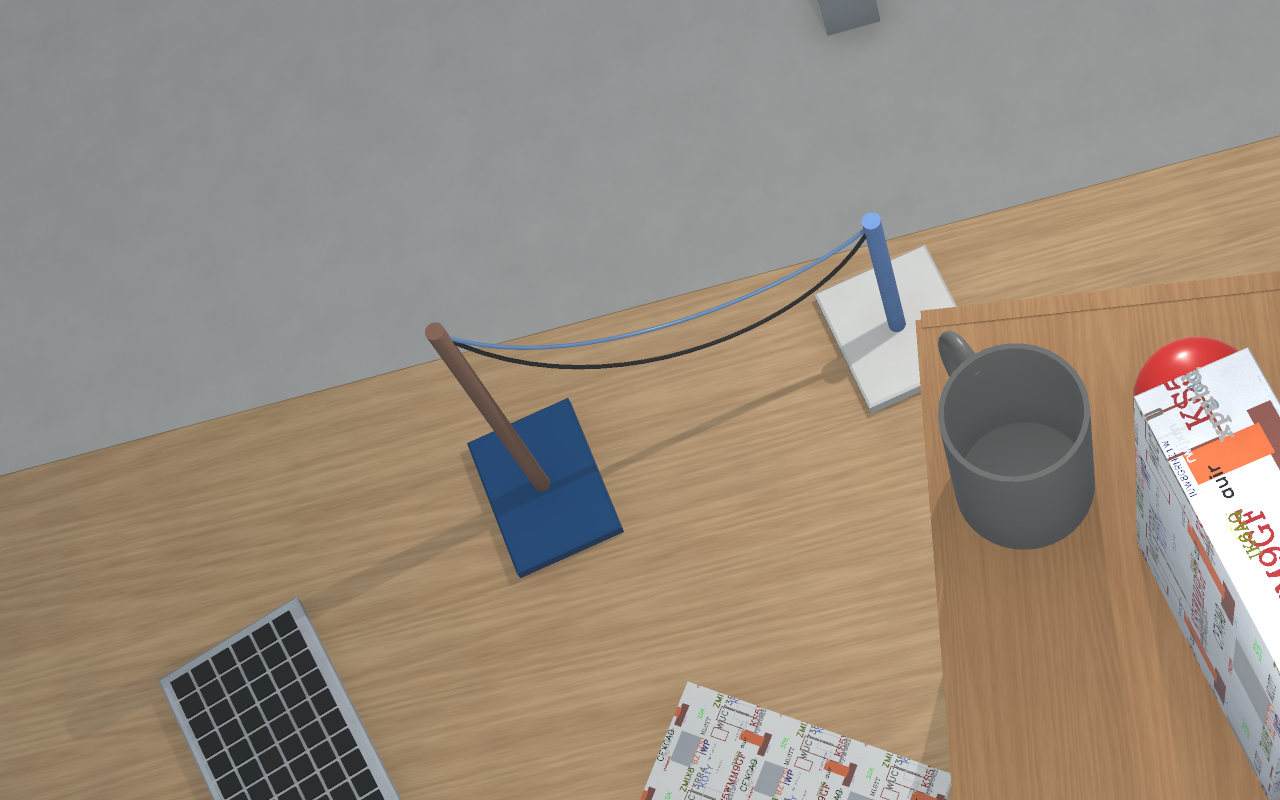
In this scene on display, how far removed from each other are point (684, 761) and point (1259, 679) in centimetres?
70.0

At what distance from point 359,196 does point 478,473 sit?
94.9cm

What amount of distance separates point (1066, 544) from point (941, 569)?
7.0 cm

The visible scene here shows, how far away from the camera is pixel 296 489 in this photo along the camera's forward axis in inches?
71.68

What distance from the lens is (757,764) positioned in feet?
5.365

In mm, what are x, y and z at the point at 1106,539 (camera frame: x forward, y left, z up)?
(1208, -257, -77)

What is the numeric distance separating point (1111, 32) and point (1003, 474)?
1.410 m

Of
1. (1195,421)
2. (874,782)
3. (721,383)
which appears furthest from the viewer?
(721,383)

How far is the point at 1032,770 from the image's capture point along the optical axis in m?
1.168

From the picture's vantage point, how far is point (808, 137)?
2.550 m

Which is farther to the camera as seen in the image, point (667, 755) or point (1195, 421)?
point (667, 755)

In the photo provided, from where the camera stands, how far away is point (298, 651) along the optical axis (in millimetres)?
1746

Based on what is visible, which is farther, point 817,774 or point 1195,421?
point 817,774

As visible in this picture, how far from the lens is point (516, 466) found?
69.65 inches

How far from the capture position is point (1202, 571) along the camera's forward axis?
103.7cm

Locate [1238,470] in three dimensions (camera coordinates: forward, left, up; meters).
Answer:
(0.991, -0.271, -0.032)

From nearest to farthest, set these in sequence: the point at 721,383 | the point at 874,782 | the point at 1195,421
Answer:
1. the point at 1195,421
2. the point at 874,782
3. the point at 721,383

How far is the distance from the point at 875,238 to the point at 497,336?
99.7cm

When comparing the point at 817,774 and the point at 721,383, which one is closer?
the point at 817,774

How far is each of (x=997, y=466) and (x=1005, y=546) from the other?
0.047 meters

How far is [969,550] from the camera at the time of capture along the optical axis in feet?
4.011

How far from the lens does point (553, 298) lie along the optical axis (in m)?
2.538

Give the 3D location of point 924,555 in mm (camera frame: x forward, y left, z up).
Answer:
(1683, -219, -119)
